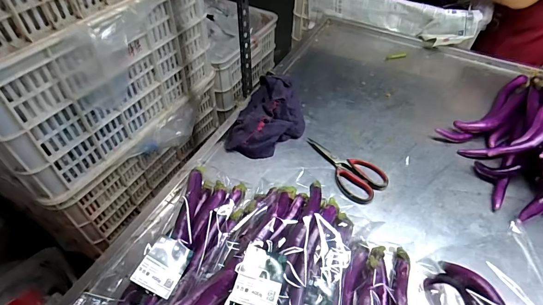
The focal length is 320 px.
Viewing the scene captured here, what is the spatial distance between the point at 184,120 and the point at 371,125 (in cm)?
51.7

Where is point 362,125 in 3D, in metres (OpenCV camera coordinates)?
(0.220, -0.065, 0.780)

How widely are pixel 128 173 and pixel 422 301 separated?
760 millimetres

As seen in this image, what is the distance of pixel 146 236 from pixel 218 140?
10.24 inches

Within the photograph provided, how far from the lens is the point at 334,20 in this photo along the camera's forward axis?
111.3 cm

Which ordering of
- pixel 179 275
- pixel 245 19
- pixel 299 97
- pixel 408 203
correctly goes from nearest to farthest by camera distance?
pixel 179 275
pixel 408 203
pixel 245 19
pixel 299 97

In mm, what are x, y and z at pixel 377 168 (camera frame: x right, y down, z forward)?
(219, 33, 672)

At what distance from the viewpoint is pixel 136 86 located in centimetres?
79.2

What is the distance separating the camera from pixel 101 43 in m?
0.576

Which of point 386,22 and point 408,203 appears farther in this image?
point 386,22

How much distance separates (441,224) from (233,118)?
0.488 m

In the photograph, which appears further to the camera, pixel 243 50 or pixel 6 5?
pixel 243 50

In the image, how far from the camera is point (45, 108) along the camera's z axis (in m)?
0.618

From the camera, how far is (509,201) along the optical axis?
0.636m

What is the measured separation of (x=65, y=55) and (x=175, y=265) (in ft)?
1.441

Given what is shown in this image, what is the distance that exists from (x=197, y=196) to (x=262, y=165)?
0.514ft

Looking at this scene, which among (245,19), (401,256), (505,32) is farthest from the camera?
(505,32)

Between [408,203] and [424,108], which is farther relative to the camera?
[424,108]

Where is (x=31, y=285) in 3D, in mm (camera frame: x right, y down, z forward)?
(-806, 446, 1083)

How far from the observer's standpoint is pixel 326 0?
1086mm

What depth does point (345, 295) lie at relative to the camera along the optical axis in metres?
0.487

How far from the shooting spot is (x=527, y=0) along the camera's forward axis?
87.5cm

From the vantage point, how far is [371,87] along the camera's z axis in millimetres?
874
